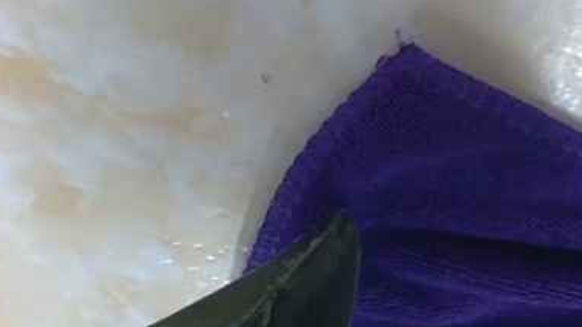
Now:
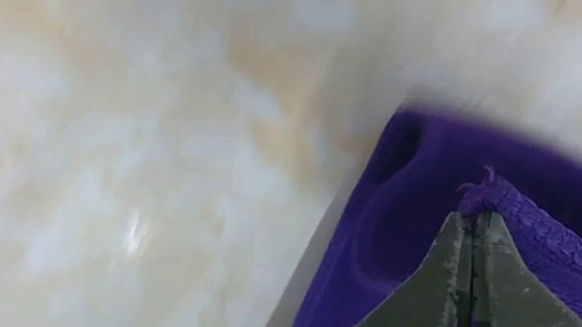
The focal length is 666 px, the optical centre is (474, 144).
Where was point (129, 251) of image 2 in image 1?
out of view
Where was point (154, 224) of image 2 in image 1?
out of view
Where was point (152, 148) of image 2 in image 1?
out of view
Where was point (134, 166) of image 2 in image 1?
out of view
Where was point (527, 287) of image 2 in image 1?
on the gripper
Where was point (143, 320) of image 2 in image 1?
out of view
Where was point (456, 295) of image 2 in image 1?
on the gripper
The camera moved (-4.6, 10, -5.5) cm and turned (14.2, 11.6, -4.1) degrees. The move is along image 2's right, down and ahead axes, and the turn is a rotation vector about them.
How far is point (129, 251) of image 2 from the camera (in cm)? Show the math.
In image 1: out of view, so can't triangulate
Depth by eye: about 19.3 cm
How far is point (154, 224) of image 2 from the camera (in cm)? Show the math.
In image 1: out of view, so can't triangulate
Depth by eye: about 19.3 cm
